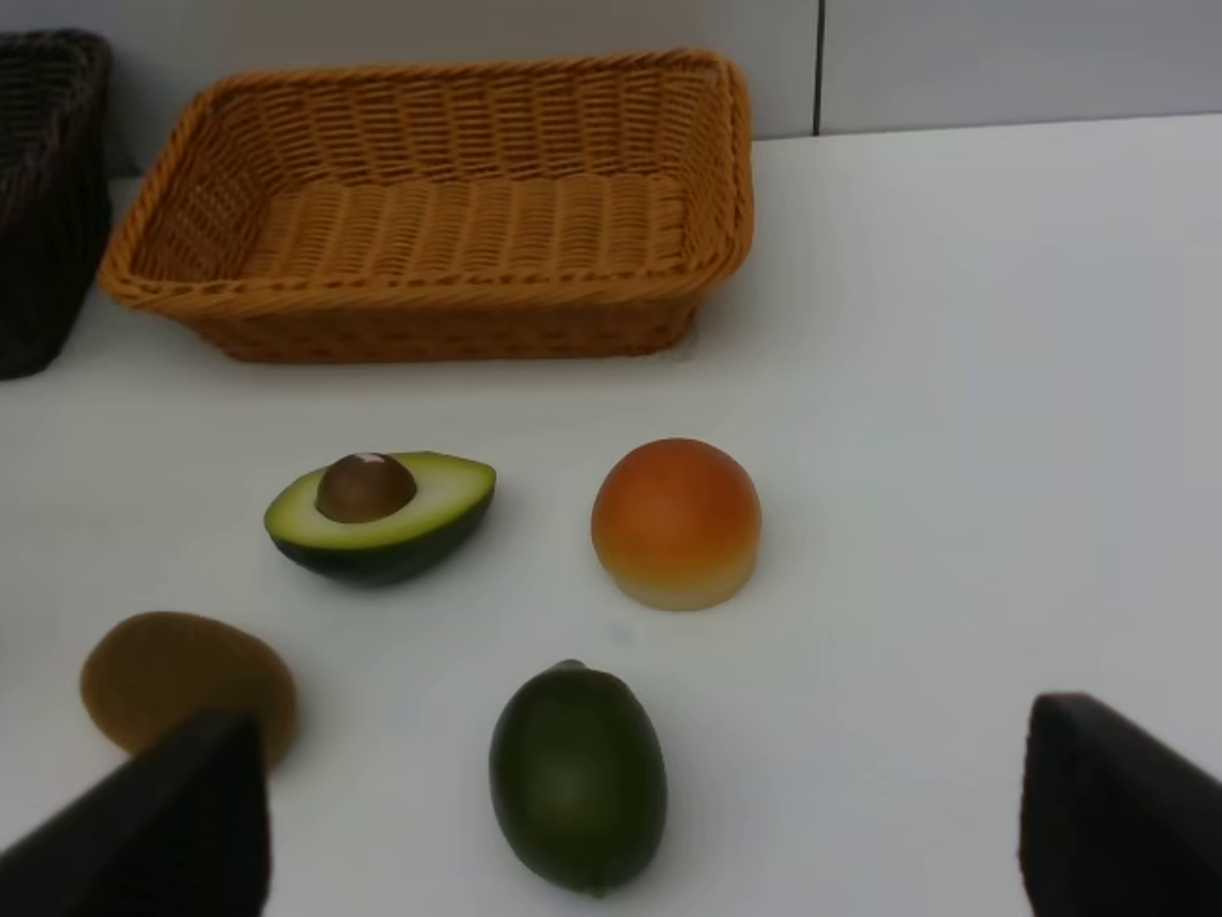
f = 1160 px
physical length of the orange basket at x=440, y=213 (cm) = 29.8
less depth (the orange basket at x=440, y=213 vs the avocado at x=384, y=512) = avocado
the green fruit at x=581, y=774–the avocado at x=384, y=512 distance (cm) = 14.6
